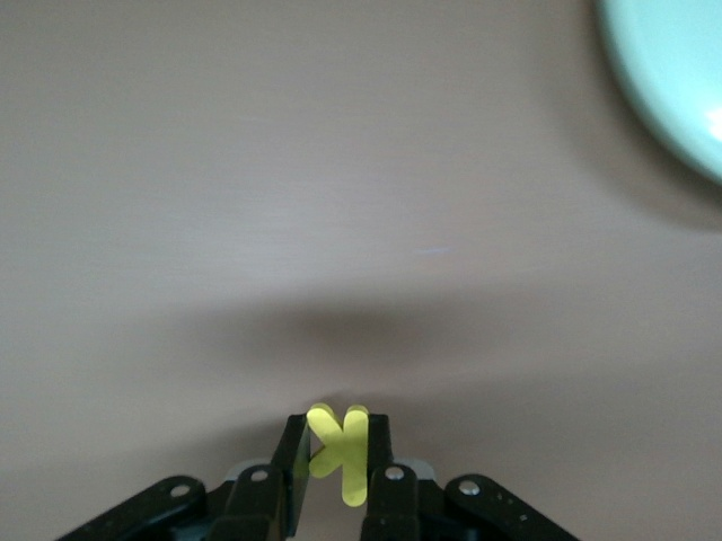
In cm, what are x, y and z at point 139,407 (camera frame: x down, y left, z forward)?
(5.7, 9.6, 18.6)

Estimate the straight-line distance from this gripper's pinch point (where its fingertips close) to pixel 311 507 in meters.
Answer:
0.051

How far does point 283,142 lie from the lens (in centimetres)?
19.4

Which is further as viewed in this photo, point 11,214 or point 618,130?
point 618,130

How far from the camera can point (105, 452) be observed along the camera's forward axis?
0.184 meters

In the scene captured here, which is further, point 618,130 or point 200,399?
point 618,130

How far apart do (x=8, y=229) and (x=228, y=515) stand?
0.542ft

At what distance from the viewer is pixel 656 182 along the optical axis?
0.697 ft

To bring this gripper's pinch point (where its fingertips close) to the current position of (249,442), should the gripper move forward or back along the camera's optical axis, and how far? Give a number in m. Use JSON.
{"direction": "forward", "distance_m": 0.026}

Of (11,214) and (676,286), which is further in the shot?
(676,286)

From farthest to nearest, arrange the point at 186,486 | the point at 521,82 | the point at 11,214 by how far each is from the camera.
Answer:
the point at 521,82, the point at 11,214, the point at 186,486

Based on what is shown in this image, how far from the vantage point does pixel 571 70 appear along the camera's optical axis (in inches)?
8.24

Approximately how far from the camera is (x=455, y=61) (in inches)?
8.01

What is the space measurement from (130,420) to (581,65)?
0.866ft

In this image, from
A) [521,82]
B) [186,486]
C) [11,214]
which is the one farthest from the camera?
[521,82]

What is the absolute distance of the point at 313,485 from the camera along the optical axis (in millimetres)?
192

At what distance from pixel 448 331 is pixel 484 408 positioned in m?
0.039

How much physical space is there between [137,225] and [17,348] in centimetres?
7.1

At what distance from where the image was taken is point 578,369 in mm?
206

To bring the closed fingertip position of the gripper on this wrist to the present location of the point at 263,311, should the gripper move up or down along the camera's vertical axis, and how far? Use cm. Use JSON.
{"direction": "up", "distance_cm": 4.6}

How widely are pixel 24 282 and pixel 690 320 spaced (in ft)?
1.003

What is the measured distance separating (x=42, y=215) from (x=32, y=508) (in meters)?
0.122

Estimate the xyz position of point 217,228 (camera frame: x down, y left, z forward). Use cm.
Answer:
(-2.1, 6.4, 19.1)

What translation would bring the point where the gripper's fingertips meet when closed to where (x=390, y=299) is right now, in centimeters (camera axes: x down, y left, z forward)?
(-5.1, -2.2, 3.4)

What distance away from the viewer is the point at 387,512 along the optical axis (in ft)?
0.311

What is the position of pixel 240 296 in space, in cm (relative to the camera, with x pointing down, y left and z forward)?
(0.9, 5.4, 19.1)

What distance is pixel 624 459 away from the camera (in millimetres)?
208
